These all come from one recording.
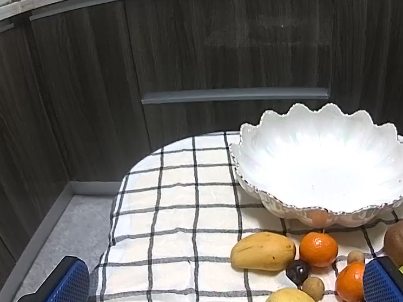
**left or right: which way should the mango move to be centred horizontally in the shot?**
left

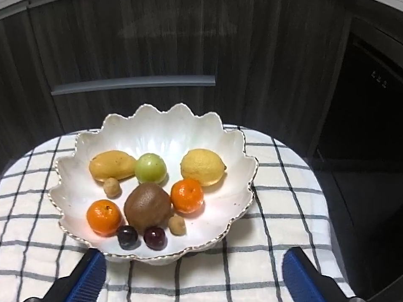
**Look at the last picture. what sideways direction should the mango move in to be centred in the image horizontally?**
right

